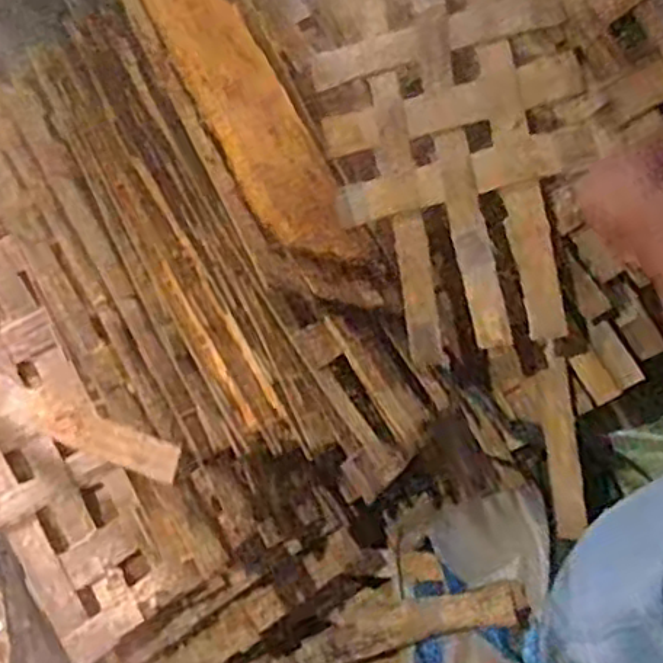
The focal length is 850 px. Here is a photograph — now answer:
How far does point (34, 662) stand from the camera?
0.844 meters

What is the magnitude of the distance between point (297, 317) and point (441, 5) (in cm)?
32.9

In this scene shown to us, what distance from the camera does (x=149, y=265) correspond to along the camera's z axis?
74.7 cm

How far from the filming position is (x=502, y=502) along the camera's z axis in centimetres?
83.7

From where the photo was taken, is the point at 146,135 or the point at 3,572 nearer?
the point at 146,135

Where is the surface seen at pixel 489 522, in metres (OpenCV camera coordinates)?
(0.150, 0.181, 0.839)

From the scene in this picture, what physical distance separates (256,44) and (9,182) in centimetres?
31.7

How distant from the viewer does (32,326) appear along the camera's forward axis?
0.803 meters

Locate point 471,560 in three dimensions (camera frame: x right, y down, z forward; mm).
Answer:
(133, 217, 839)

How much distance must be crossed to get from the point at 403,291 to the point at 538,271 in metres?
0.118

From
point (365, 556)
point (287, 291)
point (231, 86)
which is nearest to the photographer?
point (287, 291)

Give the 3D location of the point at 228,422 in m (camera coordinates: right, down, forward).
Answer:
(-0.085, 0.074, 0.707)

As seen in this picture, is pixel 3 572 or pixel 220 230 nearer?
pixel 220 230

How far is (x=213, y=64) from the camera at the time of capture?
775 millimetres

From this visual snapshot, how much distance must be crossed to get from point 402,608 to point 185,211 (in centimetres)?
43.2

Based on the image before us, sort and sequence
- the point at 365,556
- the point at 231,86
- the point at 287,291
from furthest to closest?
1. the point at 365,556
2. the point at 231,86
3. the point at 287,291

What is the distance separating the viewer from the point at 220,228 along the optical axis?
2.273 feet

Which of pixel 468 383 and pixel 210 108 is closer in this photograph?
pixel 210 108

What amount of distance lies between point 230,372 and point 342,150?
235mm

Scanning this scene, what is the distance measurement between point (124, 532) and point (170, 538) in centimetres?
11.0

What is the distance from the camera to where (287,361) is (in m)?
0.677

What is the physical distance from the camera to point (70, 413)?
702 millimetres

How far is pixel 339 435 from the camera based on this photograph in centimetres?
66.4
